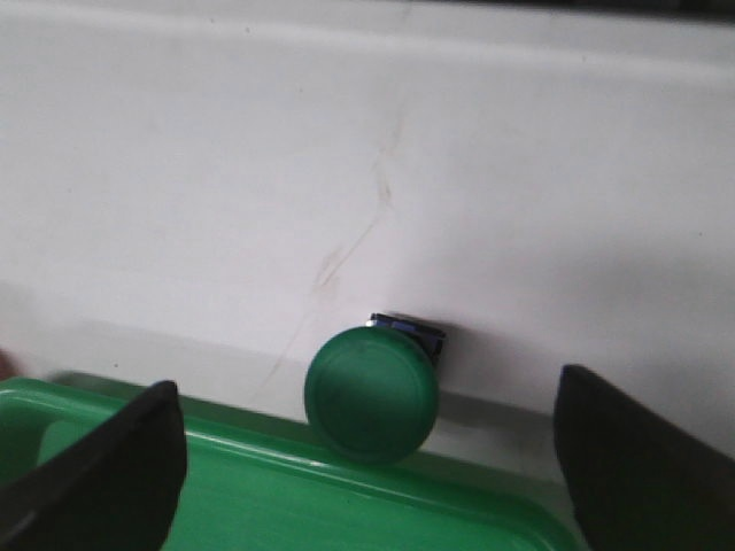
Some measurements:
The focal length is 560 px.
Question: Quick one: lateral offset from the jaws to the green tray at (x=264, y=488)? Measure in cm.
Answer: 4.5 left

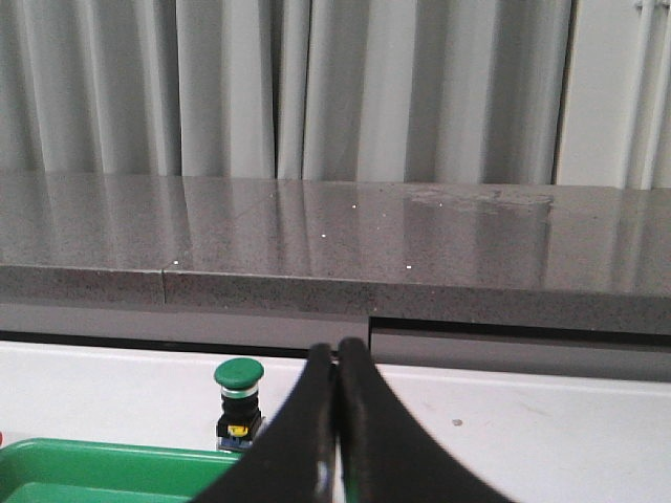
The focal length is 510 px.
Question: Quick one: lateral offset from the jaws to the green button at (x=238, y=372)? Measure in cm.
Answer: 7.7 left

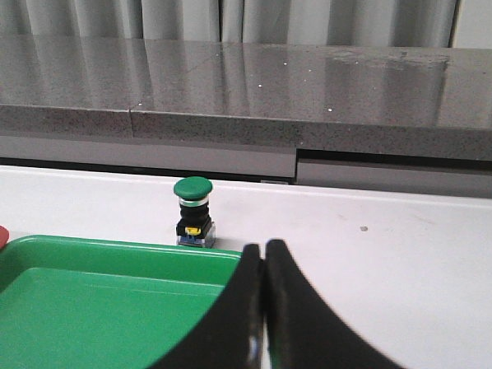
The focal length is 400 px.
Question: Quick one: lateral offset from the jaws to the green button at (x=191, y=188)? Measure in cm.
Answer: 7.2 left

